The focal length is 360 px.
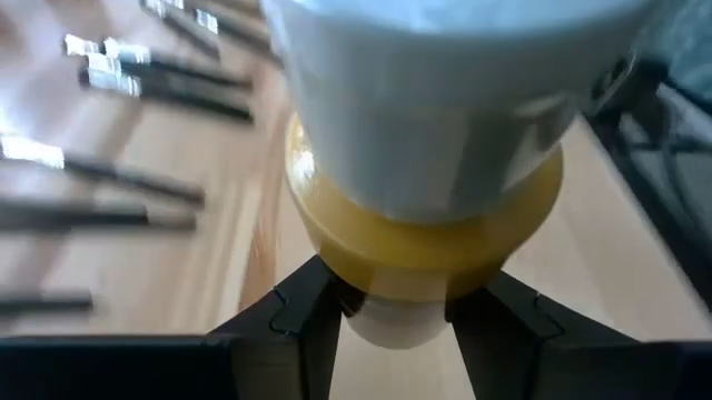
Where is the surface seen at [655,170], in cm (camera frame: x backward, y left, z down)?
(-22.8, -19.1, -2.1)

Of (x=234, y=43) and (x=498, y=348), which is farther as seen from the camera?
(x=234, y=43)

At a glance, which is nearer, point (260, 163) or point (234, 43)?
point (260, 163)

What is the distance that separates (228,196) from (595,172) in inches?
9.79

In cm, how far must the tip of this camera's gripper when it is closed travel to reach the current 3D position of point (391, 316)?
3.0

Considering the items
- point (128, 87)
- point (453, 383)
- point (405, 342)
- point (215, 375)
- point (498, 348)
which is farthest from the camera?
point (128, 87)

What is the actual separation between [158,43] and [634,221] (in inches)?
15.16

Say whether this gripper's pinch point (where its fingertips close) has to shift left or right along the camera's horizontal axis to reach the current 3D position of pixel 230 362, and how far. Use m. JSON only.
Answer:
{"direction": "left", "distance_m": 0.022}

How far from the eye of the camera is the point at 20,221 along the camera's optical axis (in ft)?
0.598

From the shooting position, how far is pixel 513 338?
63mm

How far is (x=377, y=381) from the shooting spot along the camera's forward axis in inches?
6.06

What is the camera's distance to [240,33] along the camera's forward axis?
32.9 centimetres

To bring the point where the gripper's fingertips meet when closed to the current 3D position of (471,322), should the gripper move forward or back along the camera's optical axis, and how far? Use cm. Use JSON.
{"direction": "back", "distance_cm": 2.9}

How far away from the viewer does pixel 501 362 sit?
0.222 feet

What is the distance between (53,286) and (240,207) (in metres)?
0.092

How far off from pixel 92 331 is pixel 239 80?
7.88 inches

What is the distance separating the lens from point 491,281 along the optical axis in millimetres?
78

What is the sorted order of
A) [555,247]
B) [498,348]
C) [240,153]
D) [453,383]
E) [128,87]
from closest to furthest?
1. [498,348]
2. [453,383]
3. [555,247]
4. [240,153]
5. [128,87]

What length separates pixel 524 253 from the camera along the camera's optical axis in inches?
8.04

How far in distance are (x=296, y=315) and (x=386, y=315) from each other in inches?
0.96

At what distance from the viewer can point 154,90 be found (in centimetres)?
26.2

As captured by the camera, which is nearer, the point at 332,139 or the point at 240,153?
the point at 332,139

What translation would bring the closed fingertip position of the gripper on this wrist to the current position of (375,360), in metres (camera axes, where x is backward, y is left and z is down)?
(-0.050, 0.002, 0.051)

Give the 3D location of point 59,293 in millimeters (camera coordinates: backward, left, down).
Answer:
(-163, 137, 41)

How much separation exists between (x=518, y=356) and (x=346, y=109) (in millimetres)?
51

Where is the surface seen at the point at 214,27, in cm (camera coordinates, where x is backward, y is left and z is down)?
(-33.2, 13.4, -16.4)

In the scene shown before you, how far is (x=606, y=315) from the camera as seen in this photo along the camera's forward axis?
0.185 m
